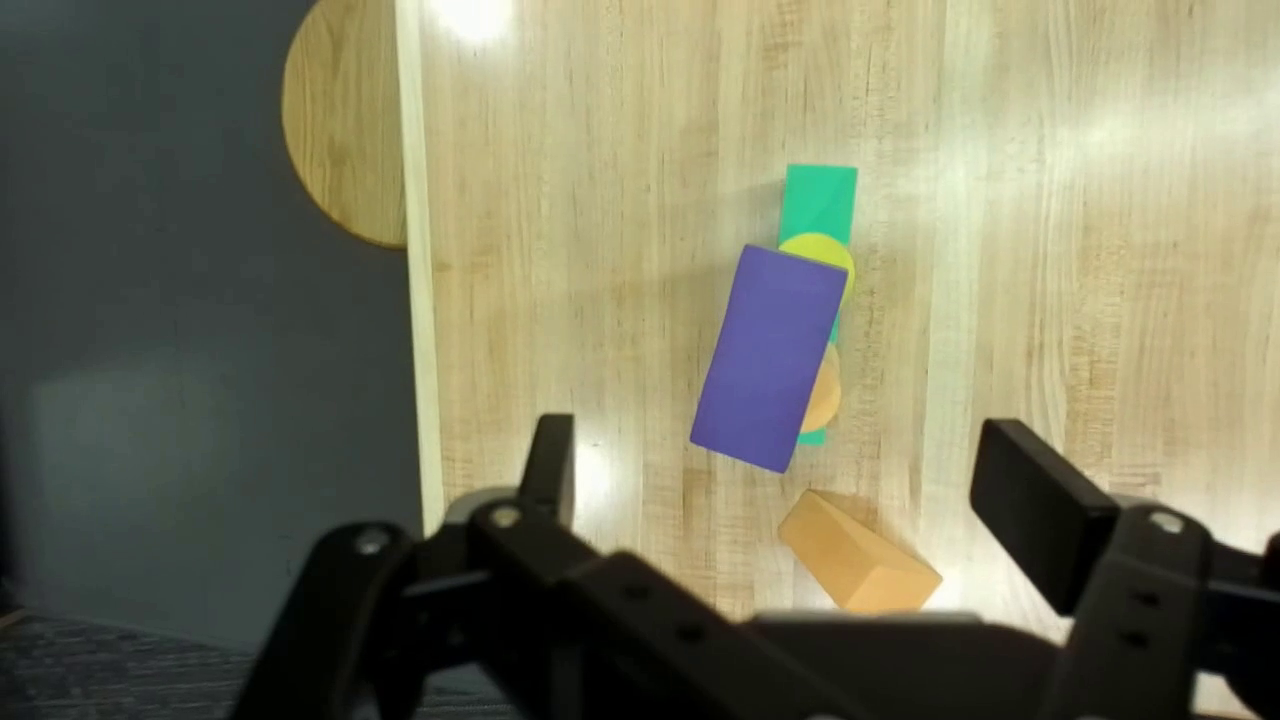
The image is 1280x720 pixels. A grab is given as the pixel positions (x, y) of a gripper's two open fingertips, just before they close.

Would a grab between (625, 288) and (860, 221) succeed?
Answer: No

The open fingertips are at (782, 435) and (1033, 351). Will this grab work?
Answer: No

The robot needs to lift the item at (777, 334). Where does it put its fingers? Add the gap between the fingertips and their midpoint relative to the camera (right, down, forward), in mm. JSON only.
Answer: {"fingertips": [[699, 326], [850, 371]], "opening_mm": 57, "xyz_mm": [49, -5, 271]}

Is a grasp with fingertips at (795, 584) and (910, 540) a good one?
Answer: Yes

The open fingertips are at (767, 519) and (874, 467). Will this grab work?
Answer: No

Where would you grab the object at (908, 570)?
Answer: [[829, 604], [876, 515]]

